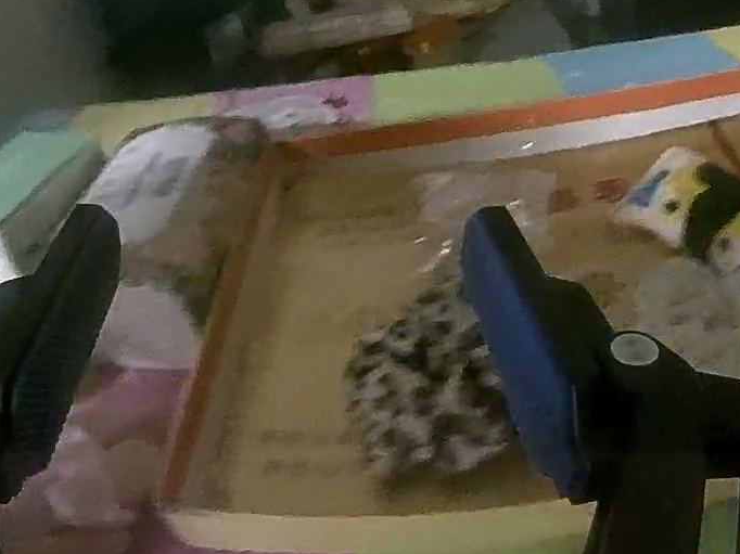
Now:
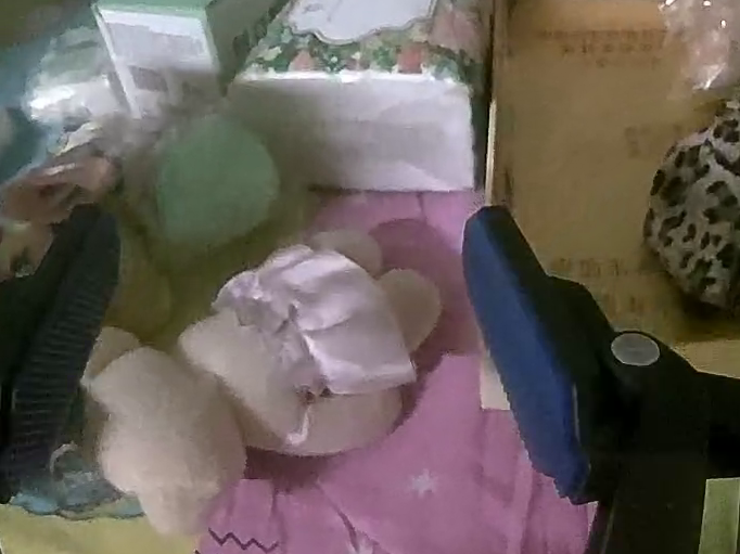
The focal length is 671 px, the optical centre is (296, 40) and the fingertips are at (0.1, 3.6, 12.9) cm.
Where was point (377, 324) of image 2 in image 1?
[98, 482]
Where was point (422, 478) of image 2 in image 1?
out of view
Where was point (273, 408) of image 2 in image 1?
[23, 537]
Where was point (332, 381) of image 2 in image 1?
[63, 521]
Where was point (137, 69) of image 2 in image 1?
out of view
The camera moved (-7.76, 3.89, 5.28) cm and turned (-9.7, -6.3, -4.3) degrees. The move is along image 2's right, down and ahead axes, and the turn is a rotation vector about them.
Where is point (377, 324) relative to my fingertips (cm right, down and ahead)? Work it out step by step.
In image 1: (98, 482)
Lens distortion: too large to triangulate
Depth by eye ~ 16.1 cm
Right of the camera ~ 2.1 cm
Down from the camera ~ 7.3 cm
From the fingertips = (right, down, depth) - fingertips = (2.1, 7.3, 16.1) - (0.1, 3.6, 12.9) = (2.0, 3.7, 3.2) cm
Would closing now pinch that exact spot? no
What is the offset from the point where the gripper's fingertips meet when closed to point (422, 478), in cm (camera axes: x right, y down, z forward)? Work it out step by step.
In image 1: out of view, so can't triangulate
Depth by eye ~ 14.6 cm
Right of the camera ~ 3.3 cm
Down from the camera ~ 11.5 cm
From the fingertips = (right, down, depth) - fingertips = (3.3, 11.5, 14.6) - (0.1, 3.6, 12.9) = (3.2, 7.9, 1.7) cm
Would closing now pinch that exact spot? no
